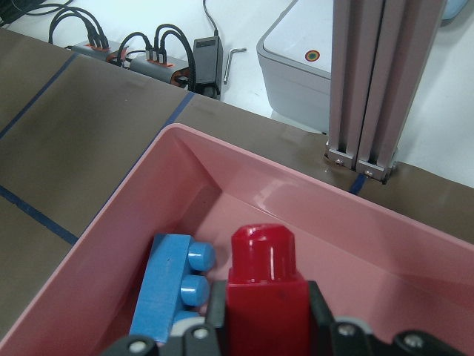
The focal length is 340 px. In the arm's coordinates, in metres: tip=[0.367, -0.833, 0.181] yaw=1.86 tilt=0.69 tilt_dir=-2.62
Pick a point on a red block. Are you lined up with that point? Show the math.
Red block: pixel (267, 298)
Spot straight below the gripper: (263, 302)
Error right in the picture: about 0.006 m
Error up in the picture: about -0.005 m
Picture right, in the arm's axes = (cos(yaw), sin(yaw)) = (cos(1.86), sin(1.86)) = (-0.285, 0.958)
Picture up, in the arm's axes = (-sin(yaw), cos(yaw)) = (-0.958, -0.285)
Move = error right * picture right + error up * picture up = 0.006 * (-0.285, 0.958) + (-0.005) * (-0.958, -0.285) = (0.003, 0.007) m
Target = tip + move = (0.367, -0.833) + (0.003, 0.007) = (0.370, -0.826) m
Distance to move = sqrt(0.003^2 + 0.007^2) = 0.008 m
Lined up (within 0.02 m)? 0.008 < 0.02, so yes
